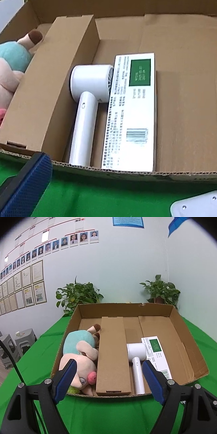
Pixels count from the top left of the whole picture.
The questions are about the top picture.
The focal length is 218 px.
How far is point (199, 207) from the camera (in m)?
0.221
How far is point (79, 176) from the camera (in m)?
0.287
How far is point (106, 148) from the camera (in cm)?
27.6
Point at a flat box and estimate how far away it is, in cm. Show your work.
Position in the image: (137, 109)
Edge pixels: (108, 110), (155, 113)
Size in pixels = √((155 - 108)² + (113 - 110)²) = 47 px
Actual size ≈ 6.8 cm
Distance from the camera = focal length · actual size / size in pixels = 218 · 6.8 / 47 = 31.5 cm
